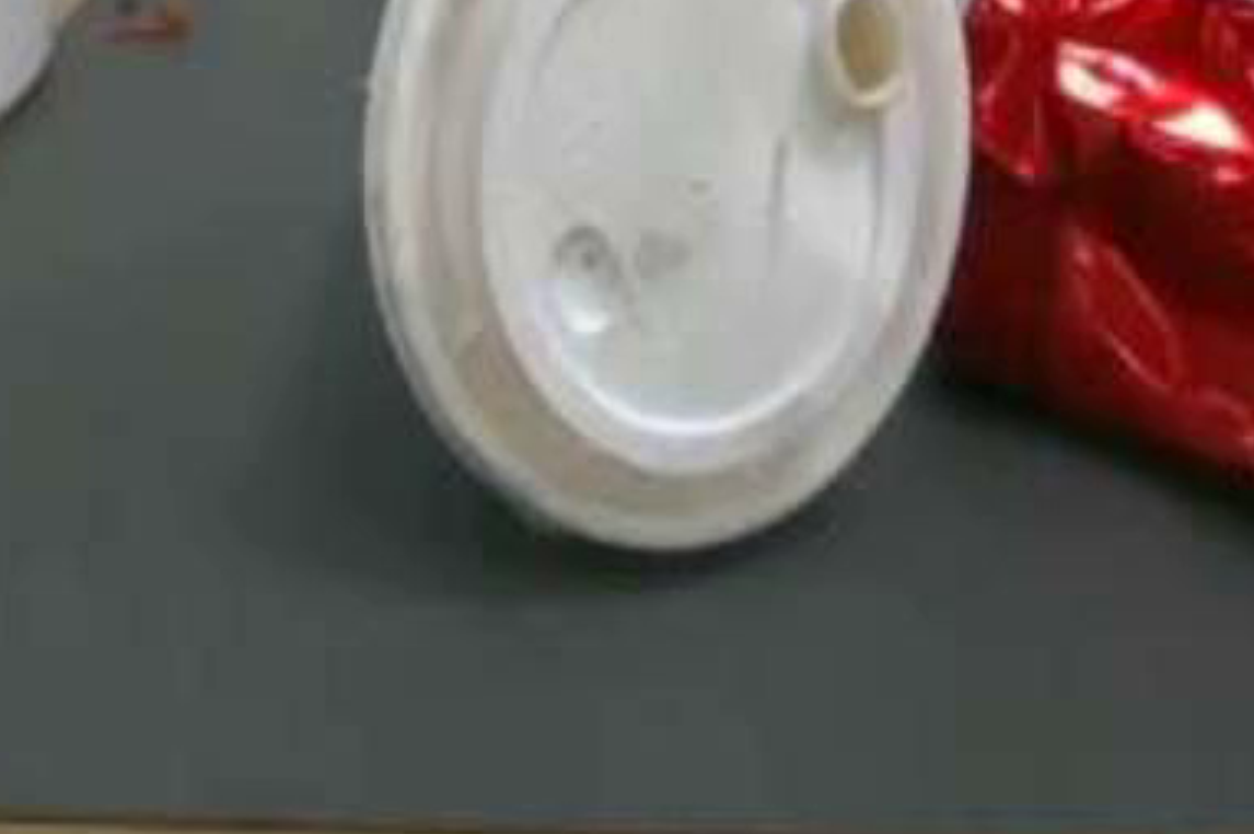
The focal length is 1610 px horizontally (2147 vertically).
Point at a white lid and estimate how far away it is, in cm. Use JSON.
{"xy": [664, 126], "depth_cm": 21.9}
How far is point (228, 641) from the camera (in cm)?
23.8
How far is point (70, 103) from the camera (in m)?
0.43
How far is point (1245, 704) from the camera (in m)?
0.21
